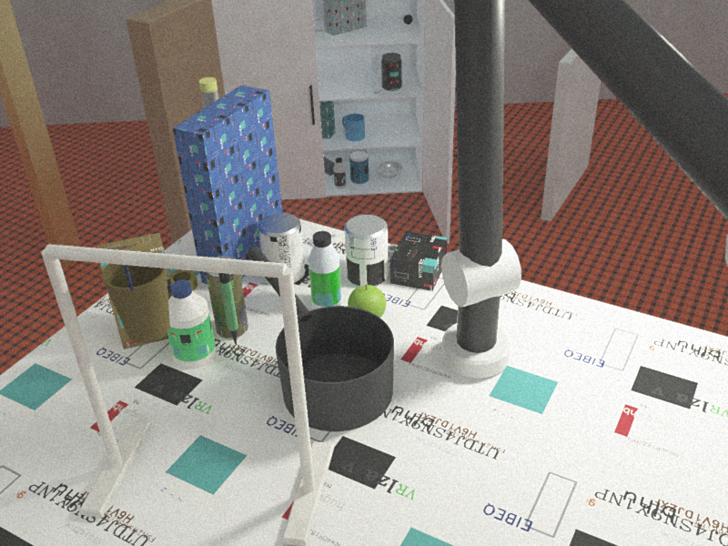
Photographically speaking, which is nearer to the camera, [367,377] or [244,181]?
[367,377]

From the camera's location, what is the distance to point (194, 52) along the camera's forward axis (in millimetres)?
2513

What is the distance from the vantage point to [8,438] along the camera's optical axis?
112.8cm

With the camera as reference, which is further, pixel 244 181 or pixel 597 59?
pixel 244 181

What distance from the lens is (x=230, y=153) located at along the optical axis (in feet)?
4.26

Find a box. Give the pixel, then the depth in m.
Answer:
[229,172], 1.309 m

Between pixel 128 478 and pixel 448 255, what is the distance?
0.53 meters

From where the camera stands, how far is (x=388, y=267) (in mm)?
1438

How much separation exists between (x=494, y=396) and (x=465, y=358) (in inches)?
2.77

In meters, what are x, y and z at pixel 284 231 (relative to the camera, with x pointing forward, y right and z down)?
(1.345, -0.136, -0.071)

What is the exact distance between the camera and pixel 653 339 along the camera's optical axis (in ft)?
4.12

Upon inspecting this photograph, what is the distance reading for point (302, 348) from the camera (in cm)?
121.3

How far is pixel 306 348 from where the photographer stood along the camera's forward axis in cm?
121.9

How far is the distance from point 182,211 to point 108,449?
5.661ft

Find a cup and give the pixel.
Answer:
(140, 301)

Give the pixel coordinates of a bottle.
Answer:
(189,328)

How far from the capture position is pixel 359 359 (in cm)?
123.3

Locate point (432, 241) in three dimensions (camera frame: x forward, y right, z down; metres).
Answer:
(1.406, 0.122, -0.056)

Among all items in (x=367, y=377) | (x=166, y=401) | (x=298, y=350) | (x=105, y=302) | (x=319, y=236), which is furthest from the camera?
(x=105, y=302)

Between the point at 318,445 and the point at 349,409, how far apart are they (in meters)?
0.07
